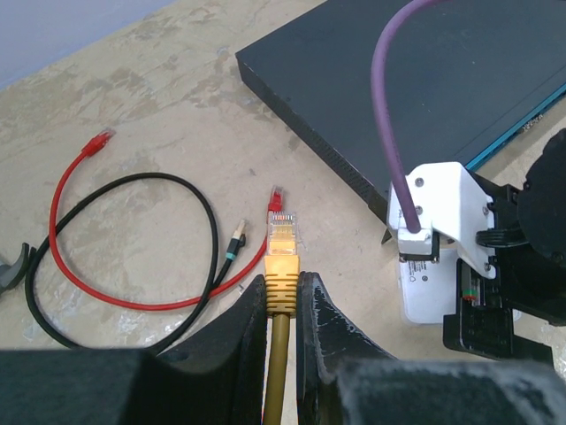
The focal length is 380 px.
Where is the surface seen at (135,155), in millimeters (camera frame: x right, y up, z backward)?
(-175, 68, -468)

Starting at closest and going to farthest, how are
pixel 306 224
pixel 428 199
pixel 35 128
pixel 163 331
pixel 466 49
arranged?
pixel 428 199 → pixel 163 331 → pixel 306 224 → pixel 466 49 → pixel 35 128

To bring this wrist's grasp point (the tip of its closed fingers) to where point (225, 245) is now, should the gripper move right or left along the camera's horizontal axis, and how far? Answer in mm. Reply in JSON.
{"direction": "left", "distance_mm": 62}

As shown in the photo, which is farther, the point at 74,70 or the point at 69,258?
the point at 74,70

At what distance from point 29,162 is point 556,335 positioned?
1.977ft

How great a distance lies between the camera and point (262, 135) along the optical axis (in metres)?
0.462

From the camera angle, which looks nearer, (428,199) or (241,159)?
(428,199)

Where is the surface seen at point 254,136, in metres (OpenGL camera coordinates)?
(-0.034, 0.091, -0.463)

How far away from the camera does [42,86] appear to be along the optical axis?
53.6 centimetres

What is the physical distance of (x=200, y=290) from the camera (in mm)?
384

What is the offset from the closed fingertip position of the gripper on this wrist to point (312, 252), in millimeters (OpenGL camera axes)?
(28, -16, -241)

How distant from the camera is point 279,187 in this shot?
41.5 cm

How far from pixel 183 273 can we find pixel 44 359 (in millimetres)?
372

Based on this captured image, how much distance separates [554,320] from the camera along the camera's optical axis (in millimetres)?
251

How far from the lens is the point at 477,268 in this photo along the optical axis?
0.225 m

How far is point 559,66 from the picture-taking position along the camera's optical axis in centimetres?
41.1

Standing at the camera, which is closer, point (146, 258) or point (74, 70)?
point (146, 258)

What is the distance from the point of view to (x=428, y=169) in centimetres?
23.3

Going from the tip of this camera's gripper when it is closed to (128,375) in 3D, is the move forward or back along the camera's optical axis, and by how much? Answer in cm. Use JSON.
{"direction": "back", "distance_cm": 11.5}

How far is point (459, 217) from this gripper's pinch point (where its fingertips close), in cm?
12.1

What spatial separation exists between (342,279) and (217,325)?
294 millimetres

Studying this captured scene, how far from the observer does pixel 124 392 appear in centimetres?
3.2

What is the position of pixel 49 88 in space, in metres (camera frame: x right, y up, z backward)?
(-0.314, 0.166, -0.532)

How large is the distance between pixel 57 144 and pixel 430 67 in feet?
1.509

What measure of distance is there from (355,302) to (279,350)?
0.253 metres

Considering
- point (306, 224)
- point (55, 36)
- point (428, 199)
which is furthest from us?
point (55, 36)

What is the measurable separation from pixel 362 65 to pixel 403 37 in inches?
2.76
